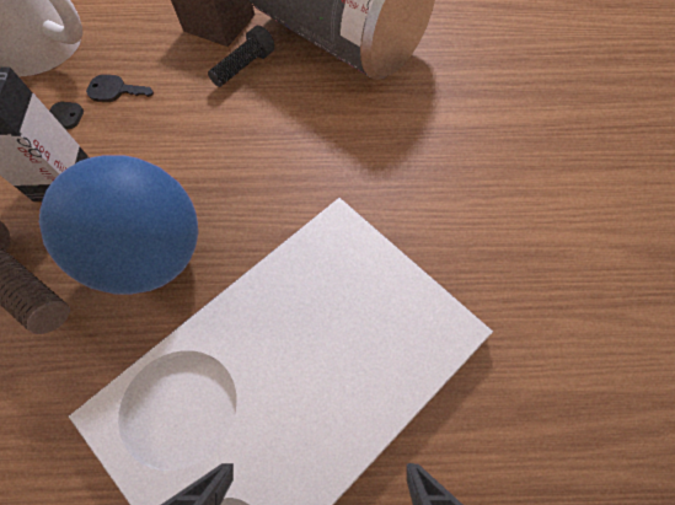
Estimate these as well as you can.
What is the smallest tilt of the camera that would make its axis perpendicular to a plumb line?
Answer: 62°
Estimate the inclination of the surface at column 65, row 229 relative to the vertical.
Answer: 54°
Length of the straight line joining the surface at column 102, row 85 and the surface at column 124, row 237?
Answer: 7 in
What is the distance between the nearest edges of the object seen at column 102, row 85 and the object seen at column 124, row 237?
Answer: 4 in
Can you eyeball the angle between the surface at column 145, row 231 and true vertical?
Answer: 38°
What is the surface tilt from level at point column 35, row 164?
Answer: 90°
